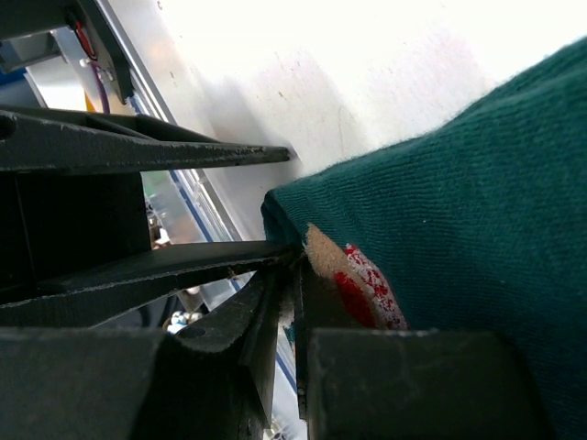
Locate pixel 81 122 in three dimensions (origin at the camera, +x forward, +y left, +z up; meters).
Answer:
(0.135, 0.083, 0.036)

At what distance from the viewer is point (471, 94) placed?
2.23 inches

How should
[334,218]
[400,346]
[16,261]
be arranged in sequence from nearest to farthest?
[400,346]
[334,218]
[16,261]

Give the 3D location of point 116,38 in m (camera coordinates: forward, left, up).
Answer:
(0.252, 0.130, 0.127)

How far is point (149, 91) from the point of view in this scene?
247 millimetres

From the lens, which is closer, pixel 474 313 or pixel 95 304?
pixel 474 313

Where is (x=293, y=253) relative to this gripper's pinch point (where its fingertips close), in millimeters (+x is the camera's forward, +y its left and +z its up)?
(-20, -3, 6)

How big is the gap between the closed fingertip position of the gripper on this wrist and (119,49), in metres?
0.216

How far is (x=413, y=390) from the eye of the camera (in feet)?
0.099

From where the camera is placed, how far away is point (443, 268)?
70 mm

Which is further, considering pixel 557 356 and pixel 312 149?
pixel 312 149

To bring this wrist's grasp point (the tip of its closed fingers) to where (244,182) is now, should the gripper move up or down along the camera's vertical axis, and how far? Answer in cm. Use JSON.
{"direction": "up", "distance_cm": 3.6}

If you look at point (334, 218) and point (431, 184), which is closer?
point (431, 184)

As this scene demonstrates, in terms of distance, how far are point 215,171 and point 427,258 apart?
164mm

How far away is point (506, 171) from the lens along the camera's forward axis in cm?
5.1

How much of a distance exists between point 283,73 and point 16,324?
0.104 meters

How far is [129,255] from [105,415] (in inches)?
5.49

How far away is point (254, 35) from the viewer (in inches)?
4.02

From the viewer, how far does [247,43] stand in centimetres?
10.8

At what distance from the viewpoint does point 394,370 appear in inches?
1.23

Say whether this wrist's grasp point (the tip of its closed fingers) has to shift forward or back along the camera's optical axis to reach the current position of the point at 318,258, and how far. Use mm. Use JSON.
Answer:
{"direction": "back", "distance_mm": 35}

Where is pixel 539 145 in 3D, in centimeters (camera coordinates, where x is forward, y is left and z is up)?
(4.6, -3.1, 0.9)

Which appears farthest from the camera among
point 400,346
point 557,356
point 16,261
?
point 16,261

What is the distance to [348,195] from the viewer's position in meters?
0.088

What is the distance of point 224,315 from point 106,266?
0.258 ft

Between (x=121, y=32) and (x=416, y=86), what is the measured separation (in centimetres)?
24.8

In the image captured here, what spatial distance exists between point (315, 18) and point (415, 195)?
0.146 ft
